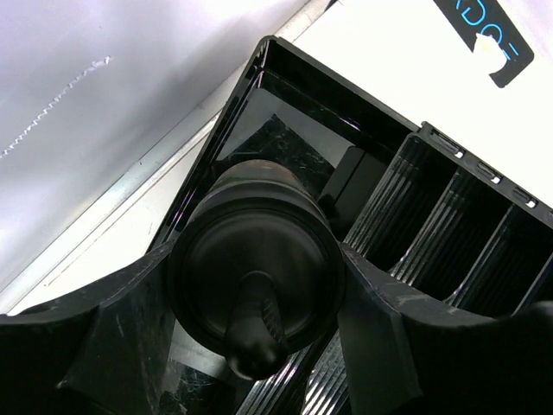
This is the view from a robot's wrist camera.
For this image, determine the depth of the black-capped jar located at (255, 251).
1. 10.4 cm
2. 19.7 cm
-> 1.
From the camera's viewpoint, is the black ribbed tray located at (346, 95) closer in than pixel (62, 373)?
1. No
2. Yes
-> 1.
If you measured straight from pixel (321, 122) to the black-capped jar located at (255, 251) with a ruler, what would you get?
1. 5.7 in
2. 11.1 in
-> 1.
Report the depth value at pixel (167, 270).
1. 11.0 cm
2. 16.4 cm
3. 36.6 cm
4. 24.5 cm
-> 1.
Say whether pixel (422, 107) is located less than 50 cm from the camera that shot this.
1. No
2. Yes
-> 2.
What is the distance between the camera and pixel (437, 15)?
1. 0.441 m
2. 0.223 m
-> 2.
